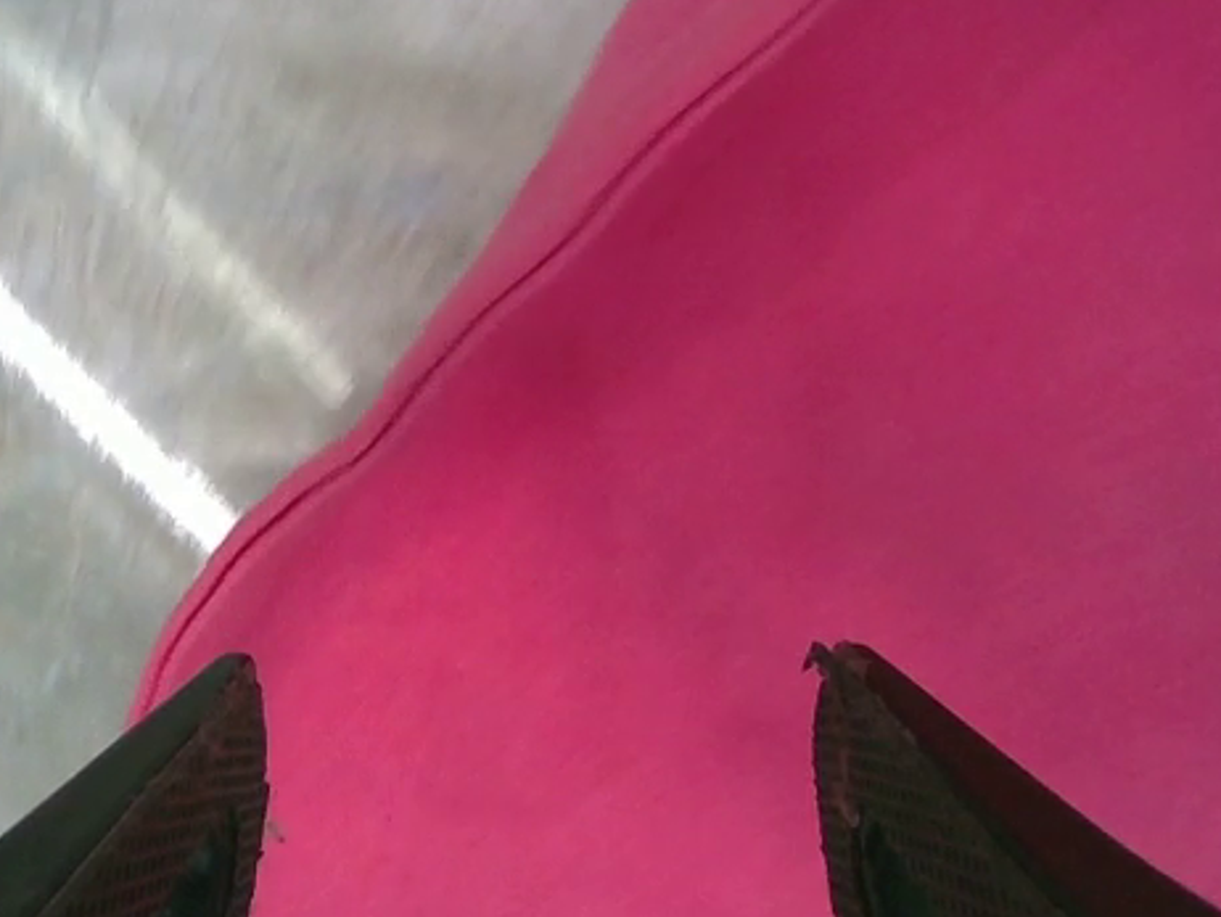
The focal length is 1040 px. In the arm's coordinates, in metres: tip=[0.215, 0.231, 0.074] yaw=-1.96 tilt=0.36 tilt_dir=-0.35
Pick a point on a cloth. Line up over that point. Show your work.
Cloth: at (907, 313)
Spot straight below the gripper: (542, 517)
Gap right in the image ~ 0.056 m
Gap up in the image ~ 0.030 m
Image right, in the arm's axes = (cos(yaw), sin(yaw)) = (cos(-1.96), sin(-1.96)) = (-0.379, -0.925)
Image up, in the arm's axes = (-sin(yaw), cos(yaw)) = (0.925, -0.379)
Move = gap right * image right + gap up * image up = 0.056 * (-0.379, -0.925) + 0.030 * (0.925, -0.379) = (0.007, -0.063) m
New position = tip + move = (0.215, 0.231) + (0.007, -0.063) = (0.222, 0.168) m
Length of the move = sqrt(0.007**2 + (-0.063)**2) = 0.063 m
Lined up already (within 0.02 m)? 0.063 >= 0.02, so no
